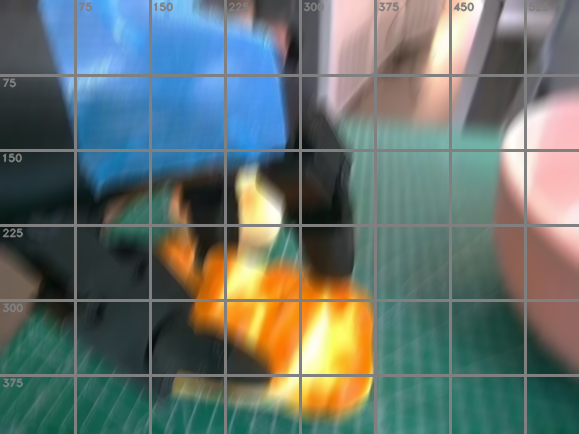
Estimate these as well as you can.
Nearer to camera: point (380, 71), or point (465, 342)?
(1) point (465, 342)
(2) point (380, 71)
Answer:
(1)
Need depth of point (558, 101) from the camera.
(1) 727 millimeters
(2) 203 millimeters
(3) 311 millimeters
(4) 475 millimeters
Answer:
(2)
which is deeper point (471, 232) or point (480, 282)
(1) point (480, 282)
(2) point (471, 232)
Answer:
(2)
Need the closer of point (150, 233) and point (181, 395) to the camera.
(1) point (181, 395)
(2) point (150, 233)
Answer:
(1)
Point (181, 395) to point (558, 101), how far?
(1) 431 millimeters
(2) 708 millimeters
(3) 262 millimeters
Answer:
(3)
